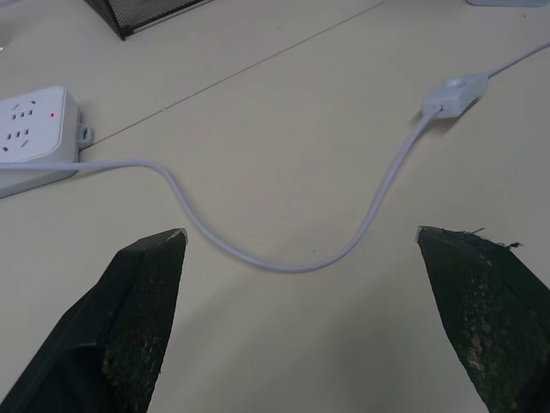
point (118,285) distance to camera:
0.066 metres
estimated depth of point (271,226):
0.207 metres
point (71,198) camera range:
0.247 metres
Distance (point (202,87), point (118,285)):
0.280 metres
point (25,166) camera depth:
0.235 metres
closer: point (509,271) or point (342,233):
point (509,271)
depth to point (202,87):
0.312 metres
